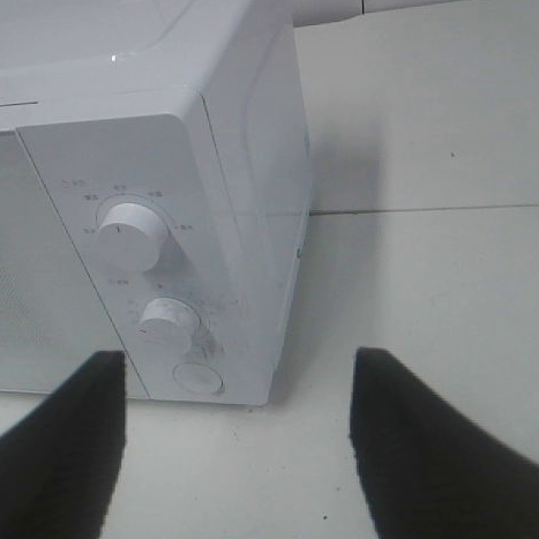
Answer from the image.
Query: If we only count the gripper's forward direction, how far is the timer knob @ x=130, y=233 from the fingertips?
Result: ~18.6 cm
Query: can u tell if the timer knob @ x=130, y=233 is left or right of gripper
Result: Left
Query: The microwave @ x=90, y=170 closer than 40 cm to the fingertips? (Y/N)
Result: Y
